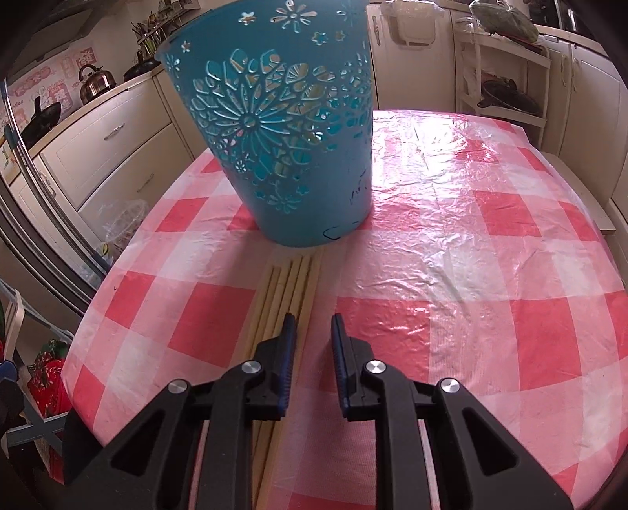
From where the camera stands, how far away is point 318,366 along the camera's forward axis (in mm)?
119

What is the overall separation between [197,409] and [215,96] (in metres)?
0.13

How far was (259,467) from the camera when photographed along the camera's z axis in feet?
0.28

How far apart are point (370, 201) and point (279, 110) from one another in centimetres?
10.5

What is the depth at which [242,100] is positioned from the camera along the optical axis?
0.282ft

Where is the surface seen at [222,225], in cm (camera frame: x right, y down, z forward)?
(-8.6, -3.5, 21.3)

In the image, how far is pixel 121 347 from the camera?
0.470ft

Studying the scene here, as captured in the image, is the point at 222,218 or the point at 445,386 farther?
the point at 222,218

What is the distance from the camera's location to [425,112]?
300mm

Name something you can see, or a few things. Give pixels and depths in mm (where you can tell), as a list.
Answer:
- blue cut-out basket (291,157): 114 mm
- red-checked cloth (471,275): 130 mm
- white rack (506,79)

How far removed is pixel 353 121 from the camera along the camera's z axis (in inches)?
4.38

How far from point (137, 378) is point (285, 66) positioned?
0.680ft

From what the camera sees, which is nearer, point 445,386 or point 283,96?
point 445,386

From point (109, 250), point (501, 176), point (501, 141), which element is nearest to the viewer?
point (501, 176)

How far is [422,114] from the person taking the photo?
29.6 centimetres

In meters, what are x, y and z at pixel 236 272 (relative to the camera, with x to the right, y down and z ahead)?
(-0.058, 0.007, 0.173)

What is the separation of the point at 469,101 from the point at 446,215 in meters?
0.93

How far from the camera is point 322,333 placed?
0.429 feet
